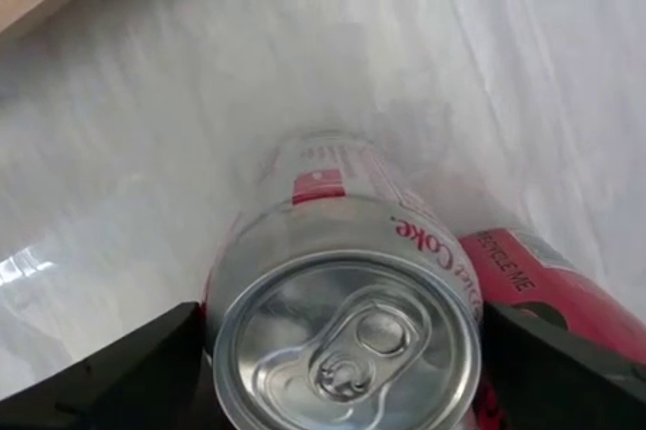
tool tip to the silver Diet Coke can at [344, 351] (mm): 16
